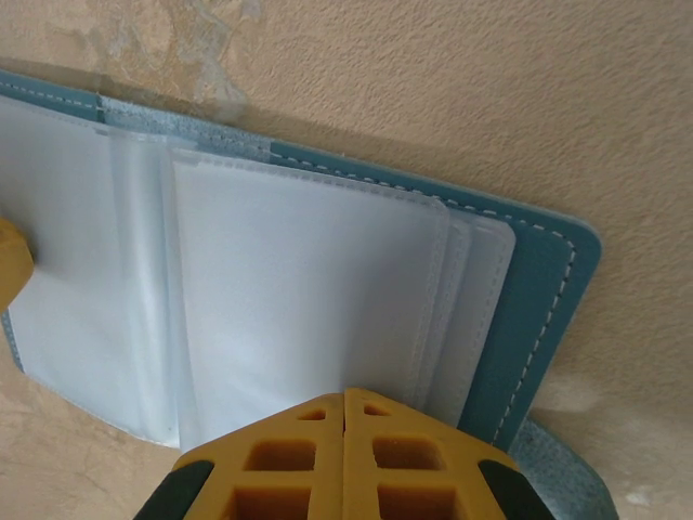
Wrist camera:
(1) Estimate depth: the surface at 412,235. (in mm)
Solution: ~76 mm.
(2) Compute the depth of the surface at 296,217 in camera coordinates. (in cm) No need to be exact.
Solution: ~8 cm.
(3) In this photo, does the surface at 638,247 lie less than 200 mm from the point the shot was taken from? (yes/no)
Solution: Yes.
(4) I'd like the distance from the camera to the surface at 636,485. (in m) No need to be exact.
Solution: ~0.08 m.
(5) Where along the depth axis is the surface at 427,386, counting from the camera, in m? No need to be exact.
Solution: ~0.09 m.
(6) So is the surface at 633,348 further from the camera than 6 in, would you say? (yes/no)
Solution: No.
